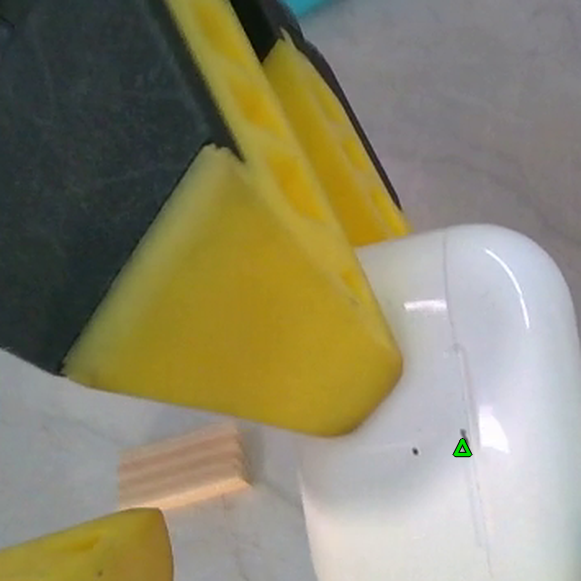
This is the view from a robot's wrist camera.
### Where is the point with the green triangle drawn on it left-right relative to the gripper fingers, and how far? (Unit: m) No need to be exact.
right by 0.01

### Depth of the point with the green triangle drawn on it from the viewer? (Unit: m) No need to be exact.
0.08

